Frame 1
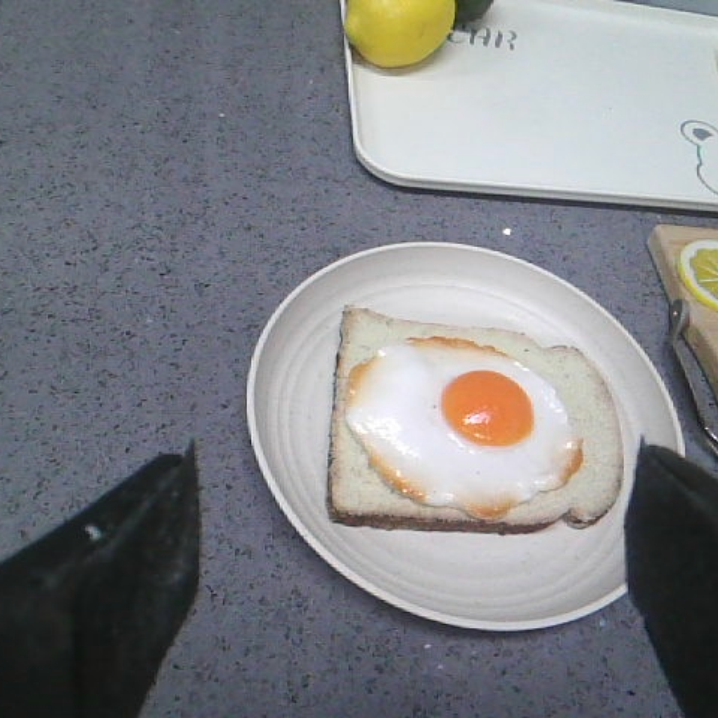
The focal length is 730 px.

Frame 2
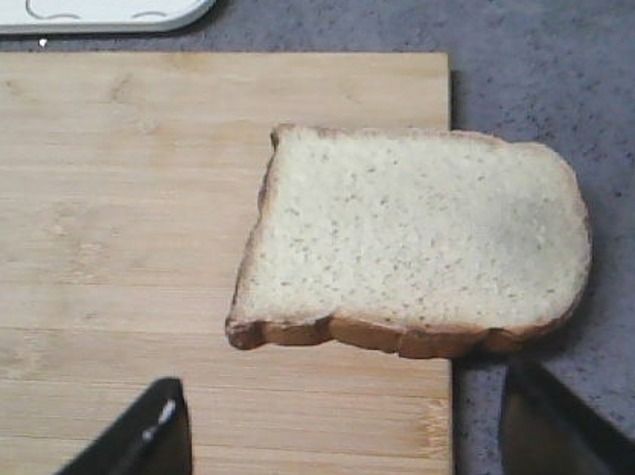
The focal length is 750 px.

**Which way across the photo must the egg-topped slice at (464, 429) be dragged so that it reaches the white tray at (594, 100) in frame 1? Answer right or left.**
right

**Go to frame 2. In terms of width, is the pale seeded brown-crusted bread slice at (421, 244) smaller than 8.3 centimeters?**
No

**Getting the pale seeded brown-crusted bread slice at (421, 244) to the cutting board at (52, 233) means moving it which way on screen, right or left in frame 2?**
left

